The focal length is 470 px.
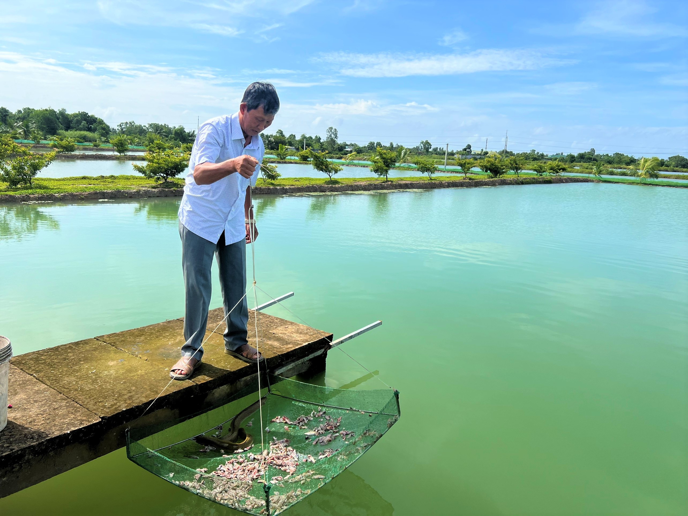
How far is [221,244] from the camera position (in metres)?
2.53

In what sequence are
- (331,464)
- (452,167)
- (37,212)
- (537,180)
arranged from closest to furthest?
(331,464) < (37,212) < (537,180) < (452,167)

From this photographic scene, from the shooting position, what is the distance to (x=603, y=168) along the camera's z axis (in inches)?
1714

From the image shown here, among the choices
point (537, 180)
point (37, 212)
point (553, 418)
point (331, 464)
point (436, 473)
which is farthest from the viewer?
point (537, 180)

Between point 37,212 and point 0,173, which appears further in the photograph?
point 0,173

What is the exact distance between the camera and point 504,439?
9.07 ft

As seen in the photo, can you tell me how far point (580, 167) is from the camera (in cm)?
4731

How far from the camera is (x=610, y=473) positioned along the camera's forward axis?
2518mm

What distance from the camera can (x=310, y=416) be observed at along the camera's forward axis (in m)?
2.53

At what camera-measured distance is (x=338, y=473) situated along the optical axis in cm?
197

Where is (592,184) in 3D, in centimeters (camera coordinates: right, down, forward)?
(1631, -482, 3070)

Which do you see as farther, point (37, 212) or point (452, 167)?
point (452, 167)

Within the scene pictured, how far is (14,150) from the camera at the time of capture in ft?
50.3

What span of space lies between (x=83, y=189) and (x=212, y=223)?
1251 centimetres

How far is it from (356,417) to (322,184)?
17092mm

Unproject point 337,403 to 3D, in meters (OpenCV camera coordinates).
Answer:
(-0.03, 0.80, 2.59)

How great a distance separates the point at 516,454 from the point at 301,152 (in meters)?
25.7

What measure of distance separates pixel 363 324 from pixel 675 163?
6966 centimetres

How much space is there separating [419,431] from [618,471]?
107cm

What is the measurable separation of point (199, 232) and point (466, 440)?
6.30 ft

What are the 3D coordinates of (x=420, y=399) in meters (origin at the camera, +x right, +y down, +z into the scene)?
(0.52, 0.97, 3.18)

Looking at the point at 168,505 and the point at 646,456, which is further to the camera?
the point at 646,456

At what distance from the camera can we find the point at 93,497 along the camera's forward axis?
2193 millimetres
